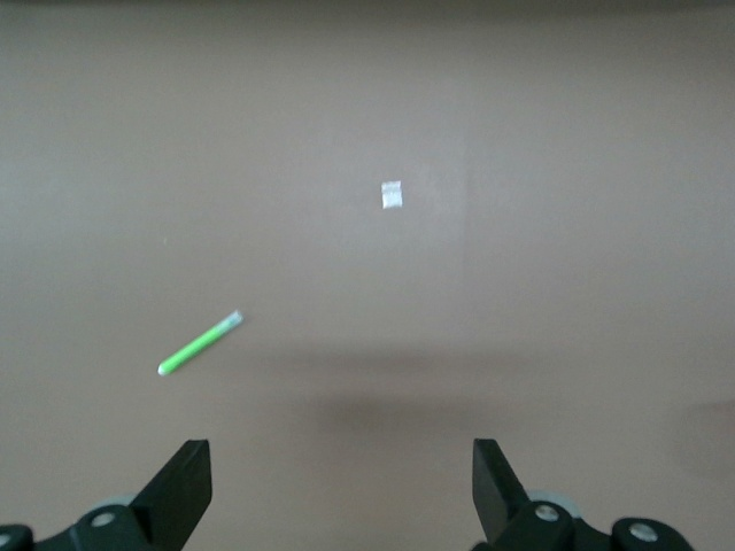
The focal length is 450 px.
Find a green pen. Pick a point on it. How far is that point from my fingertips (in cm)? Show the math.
Where the fingertips would meet: pixel (343, 448), depth ≈ 16.4 cm
Green pen: pixel (233, 320), depth ≈ 57.9 cm
Forward = object depth - fingertip depth = 57.9 - 16.4 = 41.5 cm
Right of the fingertips ≈ -16.9 cm
Down from the fingertips ≈ -1.0 cm
Total distance = √(forward² + right² + down²) = √(41.5² + (-16.9)² + (-1.0)²) = 44.8 cm
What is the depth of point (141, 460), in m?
0.604
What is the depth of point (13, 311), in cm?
60.7
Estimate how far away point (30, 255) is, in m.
0.600
